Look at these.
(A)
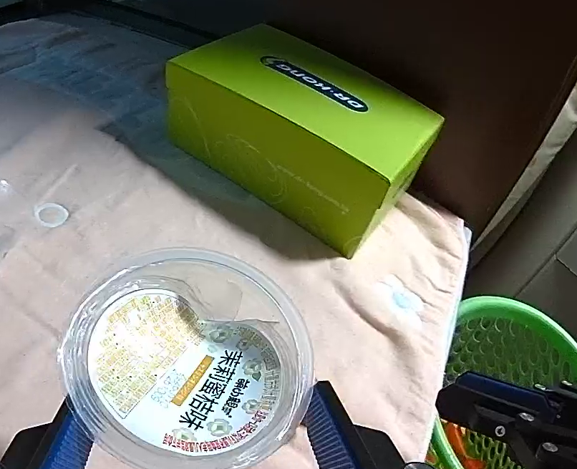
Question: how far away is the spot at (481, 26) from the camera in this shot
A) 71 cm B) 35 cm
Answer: B)

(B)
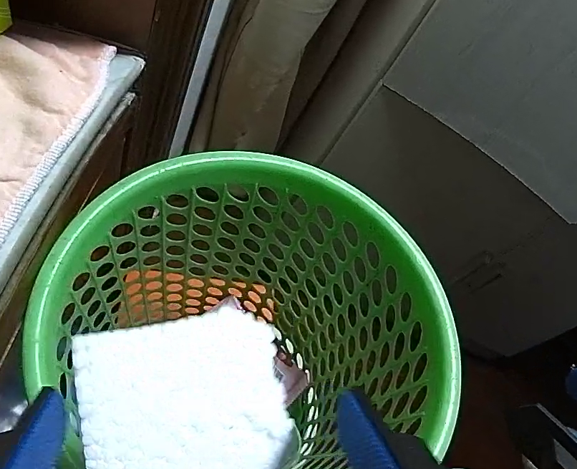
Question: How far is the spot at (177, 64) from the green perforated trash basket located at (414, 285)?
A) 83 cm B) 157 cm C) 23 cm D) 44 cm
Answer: C)

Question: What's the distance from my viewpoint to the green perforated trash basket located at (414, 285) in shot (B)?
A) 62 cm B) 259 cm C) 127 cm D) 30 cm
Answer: D)

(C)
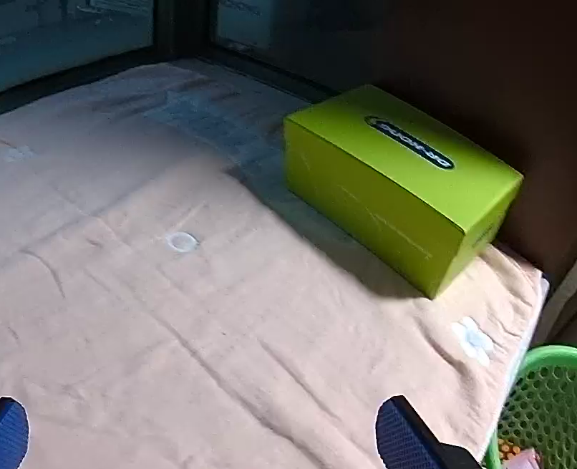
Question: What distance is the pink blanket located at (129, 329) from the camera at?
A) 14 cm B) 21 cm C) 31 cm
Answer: C)

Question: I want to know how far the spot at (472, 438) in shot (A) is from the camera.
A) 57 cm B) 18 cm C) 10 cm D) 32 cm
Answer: A)

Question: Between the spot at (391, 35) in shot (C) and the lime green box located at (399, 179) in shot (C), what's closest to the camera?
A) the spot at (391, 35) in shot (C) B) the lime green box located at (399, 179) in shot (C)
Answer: B)

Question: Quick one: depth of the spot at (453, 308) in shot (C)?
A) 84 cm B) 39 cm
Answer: B)

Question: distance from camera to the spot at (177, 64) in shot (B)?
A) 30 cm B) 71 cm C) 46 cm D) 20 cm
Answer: A)

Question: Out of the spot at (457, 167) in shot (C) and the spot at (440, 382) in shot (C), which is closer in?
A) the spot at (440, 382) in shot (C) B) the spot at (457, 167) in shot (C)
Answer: A)

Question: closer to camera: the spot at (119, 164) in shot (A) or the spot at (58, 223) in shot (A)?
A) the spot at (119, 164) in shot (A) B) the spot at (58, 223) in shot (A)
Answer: B)

